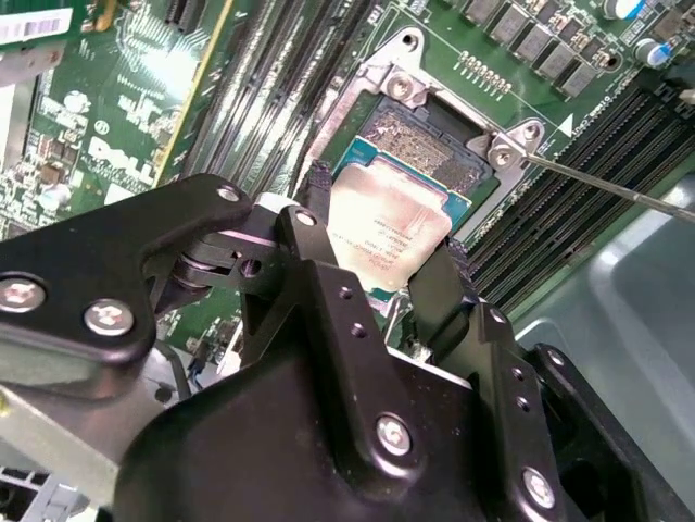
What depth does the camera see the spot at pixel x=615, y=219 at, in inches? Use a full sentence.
From where the picture was taken, the spot at pixel x=615, y=219 is about 6.9in away.
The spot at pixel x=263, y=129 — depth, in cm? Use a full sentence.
The depth of the spot at pixel x=263, y=129 is 16.1cm.
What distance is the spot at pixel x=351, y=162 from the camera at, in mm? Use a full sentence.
Seen from the camera, the spot at pixel x=351, y=162 lies at a depth of 136mm.
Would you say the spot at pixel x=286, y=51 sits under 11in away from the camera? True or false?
True
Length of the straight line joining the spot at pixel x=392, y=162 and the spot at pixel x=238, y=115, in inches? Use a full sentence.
From the spot at pixel x=392, y=162 to the spot at pixel x=238, y=115 it is 2.4in.
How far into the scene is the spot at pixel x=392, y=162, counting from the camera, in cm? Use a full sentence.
Relative to the camera, the spot at pixel x=392, y=162 sits at a depth of 13.9cm.
